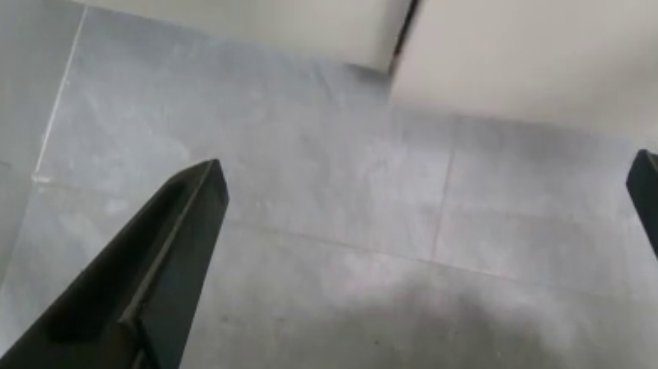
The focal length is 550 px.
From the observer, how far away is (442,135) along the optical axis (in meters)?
0.792

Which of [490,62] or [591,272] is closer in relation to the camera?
[490,62]

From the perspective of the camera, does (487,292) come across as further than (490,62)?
Yes

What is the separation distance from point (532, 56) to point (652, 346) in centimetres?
50.0

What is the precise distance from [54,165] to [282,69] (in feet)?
1.101

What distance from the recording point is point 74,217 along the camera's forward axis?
0.769 m

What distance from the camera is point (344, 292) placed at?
2.492ft

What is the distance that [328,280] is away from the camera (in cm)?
76.2

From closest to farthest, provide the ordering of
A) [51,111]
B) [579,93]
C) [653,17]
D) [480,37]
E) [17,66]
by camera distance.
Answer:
[653,17] → [480,37] → [579,93] → [17,66] → [51,111]

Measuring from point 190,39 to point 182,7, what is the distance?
0.164 meters

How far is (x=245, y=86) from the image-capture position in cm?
80.0

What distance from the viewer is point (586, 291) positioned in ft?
2.494

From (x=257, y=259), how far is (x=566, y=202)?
457 millimetres

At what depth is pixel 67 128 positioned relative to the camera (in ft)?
2.573

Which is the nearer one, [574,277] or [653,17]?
[653,17]

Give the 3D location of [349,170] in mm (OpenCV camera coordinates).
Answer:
(32, -18, 785)

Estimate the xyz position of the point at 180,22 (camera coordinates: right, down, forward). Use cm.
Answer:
(-17.8, -19.6, 69.0)

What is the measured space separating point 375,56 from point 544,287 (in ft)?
1.351

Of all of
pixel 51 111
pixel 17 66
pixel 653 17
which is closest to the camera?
pixel 653 17

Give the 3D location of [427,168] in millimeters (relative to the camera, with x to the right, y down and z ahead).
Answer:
(144, -21, 785)

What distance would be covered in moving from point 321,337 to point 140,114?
40.0cm

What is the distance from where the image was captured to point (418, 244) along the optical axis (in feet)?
2.525

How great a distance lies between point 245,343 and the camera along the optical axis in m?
0.749
